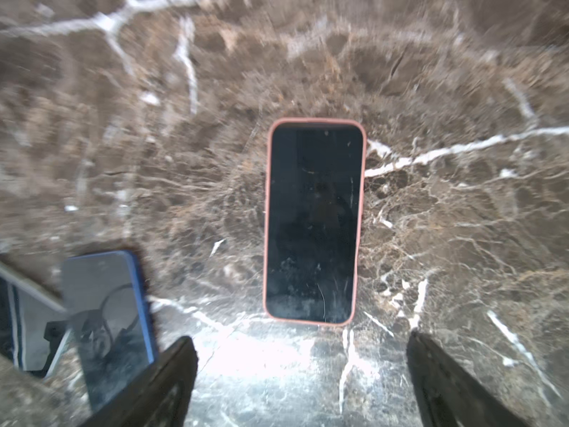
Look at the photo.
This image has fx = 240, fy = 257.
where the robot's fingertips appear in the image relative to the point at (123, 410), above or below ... above
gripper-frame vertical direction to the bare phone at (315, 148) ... up
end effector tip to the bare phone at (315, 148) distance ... 129 mm
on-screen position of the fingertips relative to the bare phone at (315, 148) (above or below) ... below
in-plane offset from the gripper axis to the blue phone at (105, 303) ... left by 168 mm, down by 70 mm
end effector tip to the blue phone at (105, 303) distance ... 203 mm
